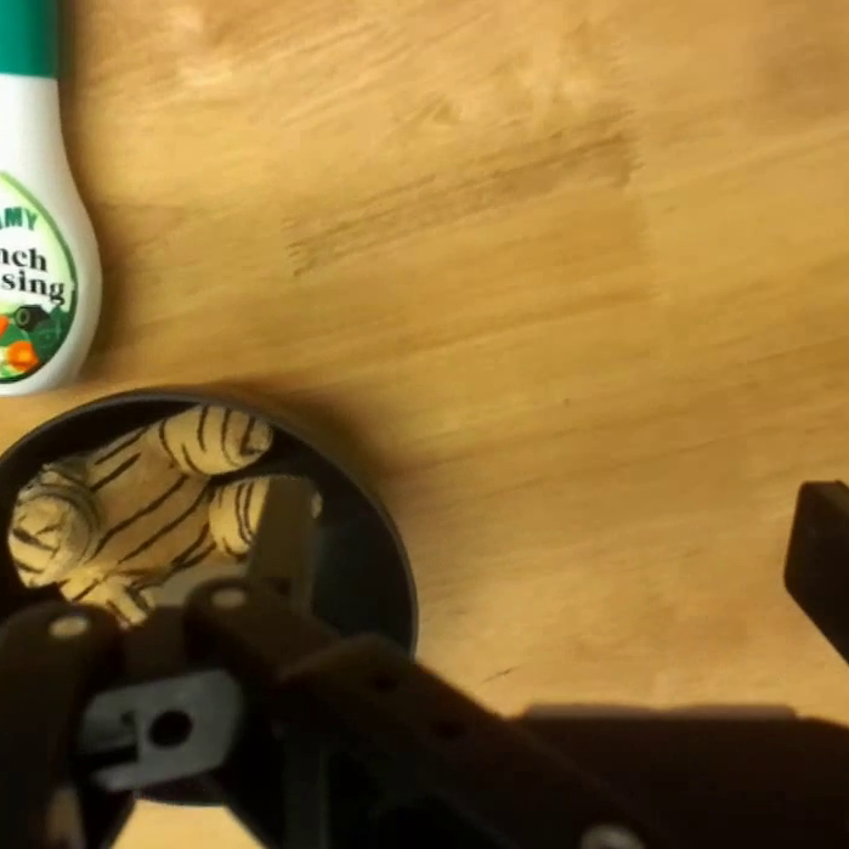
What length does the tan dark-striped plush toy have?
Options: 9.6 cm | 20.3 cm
9.6 cm
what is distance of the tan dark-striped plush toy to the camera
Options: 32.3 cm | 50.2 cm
32.3 cm
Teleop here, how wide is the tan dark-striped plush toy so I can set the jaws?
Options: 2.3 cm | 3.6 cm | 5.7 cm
5.7 cm
